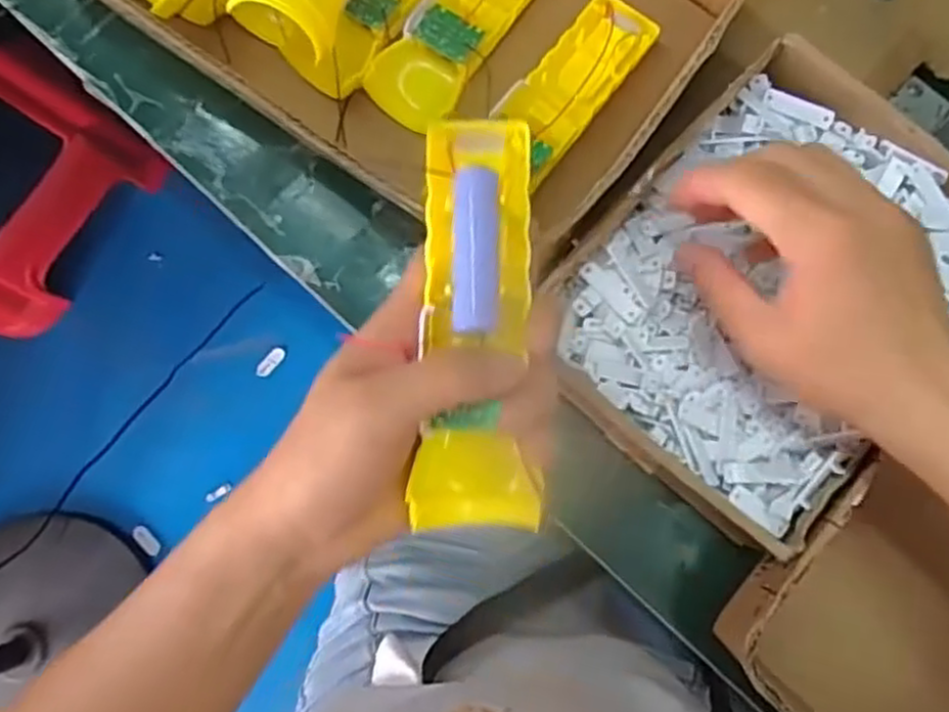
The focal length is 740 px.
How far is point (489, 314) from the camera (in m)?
0.281
